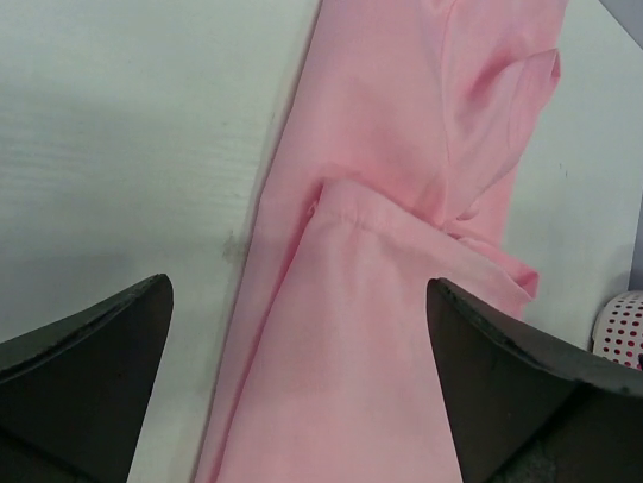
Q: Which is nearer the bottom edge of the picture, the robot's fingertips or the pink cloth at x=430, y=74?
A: The robot's fingertips are closer to the bottom edge than the pink cloth at x=430, y=74.
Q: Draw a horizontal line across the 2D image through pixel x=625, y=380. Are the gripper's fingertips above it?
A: Yes.
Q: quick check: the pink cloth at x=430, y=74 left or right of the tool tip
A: The pink cloth at x=430, y=74? right.
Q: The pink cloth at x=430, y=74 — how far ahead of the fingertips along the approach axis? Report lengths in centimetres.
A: That'd be 15.1 centimetres.
